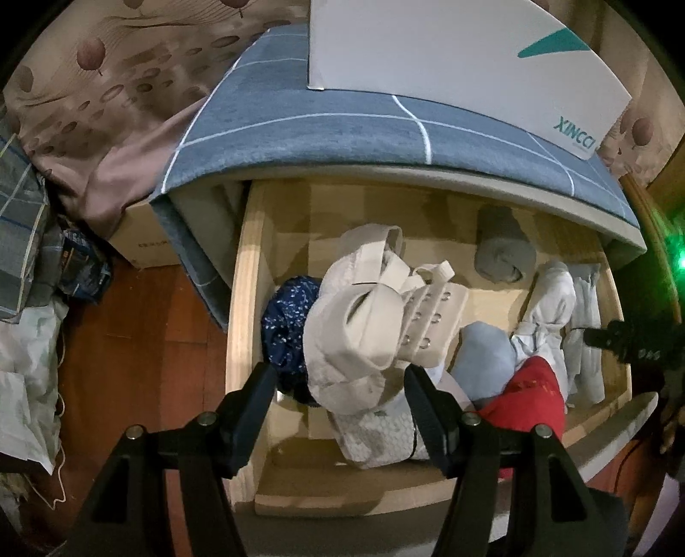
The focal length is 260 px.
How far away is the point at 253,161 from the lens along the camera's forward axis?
103mm

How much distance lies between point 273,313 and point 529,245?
28.1 cm

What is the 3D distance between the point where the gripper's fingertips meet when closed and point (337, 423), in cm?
6.1

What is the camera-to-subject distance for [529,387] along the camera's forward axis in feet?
0.452

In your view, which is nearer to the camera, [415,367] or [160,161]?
[415,367]

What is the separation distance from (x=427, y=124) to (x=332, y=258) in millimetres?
159

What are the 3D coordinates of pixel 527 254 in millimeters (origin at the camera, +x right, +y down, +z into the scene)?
(206, -43, 234)

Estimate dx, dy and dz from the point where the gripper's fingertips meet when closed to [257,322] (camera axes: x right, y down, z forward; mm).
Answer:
(-52, -17, 31)

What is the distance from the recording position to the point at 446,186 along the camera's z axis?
0.126 metres

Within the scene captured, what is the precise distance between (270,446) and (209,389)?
0.389 meters

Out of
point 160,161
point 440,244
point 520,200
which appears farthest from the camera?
point 160,161

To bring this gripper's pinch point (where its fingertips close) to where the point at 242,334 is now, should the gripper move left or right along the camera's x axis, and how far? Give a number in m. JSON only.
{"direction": "left", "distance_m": 0.056}

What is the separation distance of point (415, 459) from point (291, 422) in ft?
0.341

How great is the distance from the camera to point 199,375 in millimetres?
499

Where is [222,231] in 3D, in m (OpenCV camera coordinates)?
(-0.084, -0.045, 0.174)

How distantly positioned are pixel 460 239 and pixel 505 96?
0.176 metres

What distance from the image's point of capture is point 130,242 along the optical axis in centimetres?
45.9

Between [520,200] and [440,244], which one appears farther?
[440,244]

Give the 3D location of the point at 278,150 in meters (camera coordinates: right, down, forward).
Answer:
(-0.027, -0.064, 0.103)

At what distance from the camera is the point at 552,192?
12.8 cm

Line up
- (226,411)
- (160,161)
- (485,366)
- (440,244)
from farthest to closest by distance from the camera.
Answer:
1. (160,161)
2. (440,244)
3. (485,366)
4. (226,411)

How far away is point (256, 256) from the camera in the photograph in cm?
16.7

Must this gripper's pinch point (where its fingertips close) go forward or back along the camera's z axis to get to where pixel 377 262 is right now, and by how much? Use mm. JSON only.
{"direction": "forward", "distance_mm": 42}

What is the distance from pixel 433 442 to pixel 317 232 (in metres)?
0.229

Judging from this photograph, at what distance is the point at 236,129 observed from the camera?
0.113 metres

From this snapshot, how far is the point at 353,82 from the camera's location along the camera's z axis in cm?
13.5
